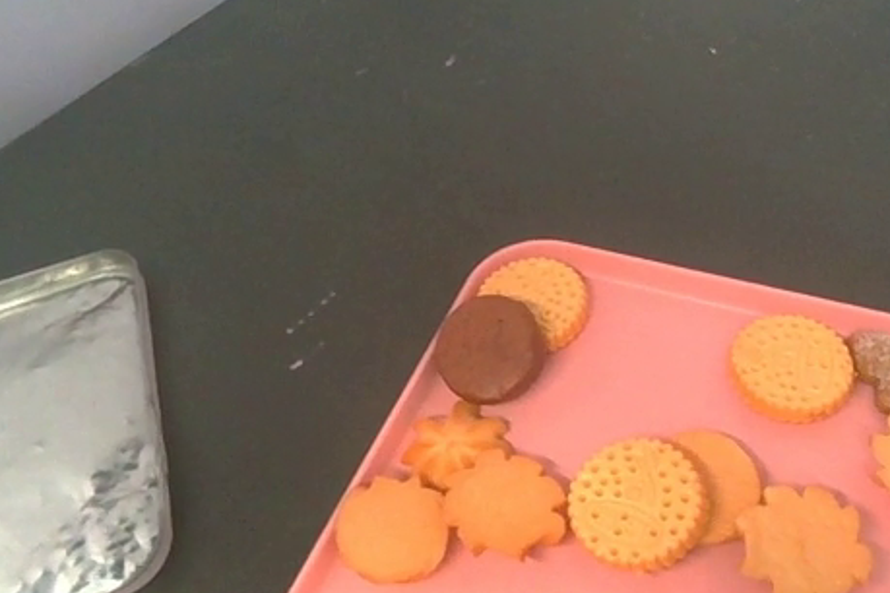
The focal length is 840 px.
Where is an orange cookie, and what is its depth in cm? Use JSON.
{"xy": [792, 357], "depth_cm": 32.7}
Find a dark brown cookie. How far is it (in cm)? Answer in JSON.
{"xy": [489, 342], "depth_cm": 33.3}
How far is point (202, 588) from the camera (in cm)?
30.9
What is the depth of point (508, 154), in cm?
44.6
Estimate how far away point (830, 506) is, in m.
0.284
